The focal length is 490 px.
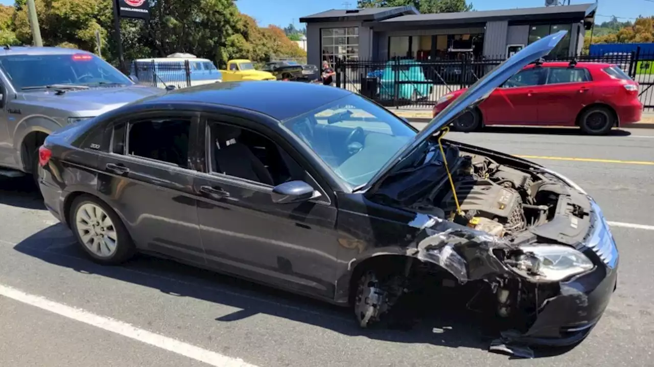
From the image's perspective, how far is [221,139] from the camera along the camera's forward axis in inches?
144

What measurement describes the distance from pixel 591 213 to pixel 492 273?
106cm

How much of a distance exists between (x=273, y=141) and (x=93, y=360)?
5.96 feet

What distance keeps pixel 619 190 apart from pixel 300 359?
518cm

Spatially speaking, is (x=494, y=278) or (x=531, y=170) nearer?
(x=494, y=278)

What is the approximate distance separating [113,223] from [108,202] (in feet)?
0.61

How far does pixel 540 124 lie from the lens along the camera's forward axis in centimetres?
1112

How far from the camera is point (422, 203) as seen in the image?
3172 mm

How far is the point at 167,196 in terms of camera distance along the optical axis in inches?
150

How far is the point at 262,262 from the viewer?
11.6ft

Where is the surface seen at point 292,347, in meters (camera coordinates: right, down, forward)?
(-0.22, 1.06, 3.18)

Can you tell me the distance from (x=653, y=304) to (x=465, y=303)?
135 centimetres

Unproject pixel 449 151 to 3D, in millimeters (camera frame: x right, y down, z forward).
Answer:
(1029, -266, 4152)

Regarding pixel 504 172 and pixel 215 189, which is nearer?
pixel 215 189

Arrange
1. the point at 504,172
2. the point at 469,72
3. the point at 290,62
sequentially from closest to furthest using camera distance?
the point at 504,172 → the point at 469,72 → the point at 290,62

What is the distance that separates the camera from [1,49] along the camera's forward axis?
7109mm

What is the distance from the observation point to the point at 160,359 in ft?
10.2

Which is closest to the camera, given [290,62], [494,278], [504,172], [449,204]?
[494,278]

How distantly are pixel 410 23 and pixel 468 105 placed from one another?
26699 mm

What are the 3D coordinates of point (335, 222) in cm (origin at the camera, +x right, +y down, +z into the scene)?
(5, 25, 316)

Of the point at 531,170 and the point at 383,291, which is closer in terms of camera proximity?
the point at 383,291

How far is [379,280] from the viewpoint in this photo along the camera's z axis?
10.6 feet

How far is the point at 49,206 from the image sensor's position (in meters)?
4.71
